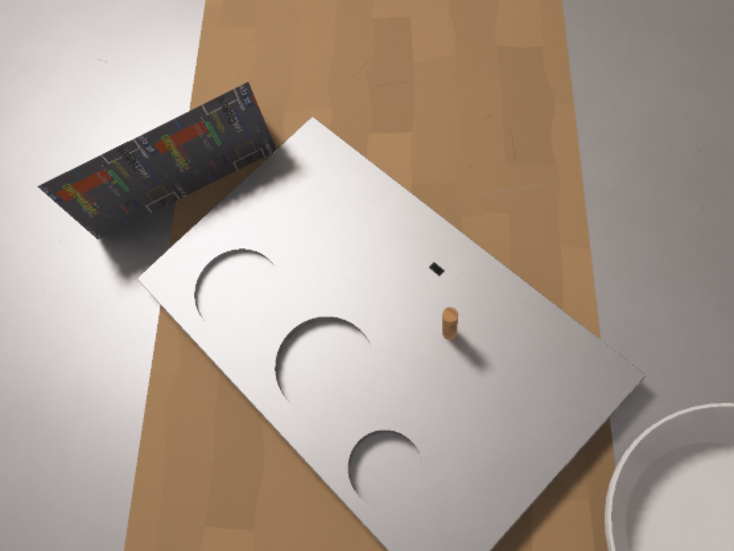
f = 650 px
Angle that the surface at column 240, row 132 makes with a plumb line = 0°
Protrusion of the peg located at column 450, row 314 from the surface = 2.7 cm
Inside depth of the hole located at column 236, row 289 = 0.5 cm
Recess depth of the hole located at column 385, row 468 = 0.7 cm
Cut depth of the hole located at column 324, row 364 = 0.6 cm
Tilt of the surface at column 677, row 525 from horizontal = 0°
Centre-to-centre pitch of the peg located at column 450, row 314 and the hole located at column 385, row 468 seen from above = 6.7 cm
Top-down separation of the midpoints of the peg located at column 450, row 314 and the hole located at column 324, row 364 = 6.0 cm
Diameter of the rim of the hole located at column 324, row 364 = 4.7 cm
